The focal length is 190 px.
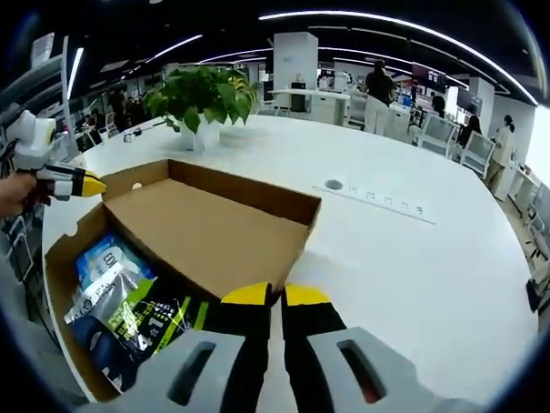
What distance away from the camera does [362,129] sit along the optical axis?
8.248 feet

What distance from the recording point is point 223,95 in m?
0.456

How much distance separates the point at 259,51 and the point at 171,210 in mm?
6531

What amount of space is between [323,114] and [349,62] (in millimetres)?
4109

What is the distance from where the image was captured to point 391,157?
0.560m

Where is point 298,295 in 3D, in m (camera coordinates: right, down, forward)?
(0.013, 0.048, 0.096)

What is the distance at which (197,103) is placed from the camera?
1.507 ft

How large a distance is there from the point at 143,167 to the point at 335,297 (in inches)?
14.24

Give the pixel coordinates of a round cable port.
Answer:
[334, 184]

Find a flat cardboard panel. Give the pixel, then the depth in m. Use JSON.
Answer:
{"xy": [201, 230], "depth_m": 0.205}

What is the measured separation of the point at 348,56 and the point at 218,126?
648.1 cm

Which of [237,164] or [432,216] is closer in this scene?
[432,216]

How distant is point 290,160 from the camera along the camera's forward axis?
51.1cm

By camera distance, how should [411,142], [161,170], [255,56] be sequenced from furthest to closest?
[255,56] > [411,142] > [161,170]

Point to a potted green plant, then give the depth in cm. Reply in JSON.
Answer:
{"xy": [201, 98], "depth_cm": 45.7}

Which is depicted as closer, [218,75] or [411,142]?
[218,75]

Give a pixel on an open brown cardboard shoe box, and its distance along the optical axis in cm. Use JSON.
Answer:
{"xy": [215, 185], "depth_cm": 28.3}

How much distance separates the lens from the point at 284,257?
7.18 inches

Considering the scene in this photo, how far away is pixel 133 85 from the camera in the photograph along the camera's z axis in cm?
388.1

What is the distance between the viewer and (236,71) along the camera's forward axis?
0.481m

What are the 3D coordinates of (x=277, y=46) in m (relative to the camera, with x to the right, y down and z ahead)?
(0.081, -4.586, 4.109)
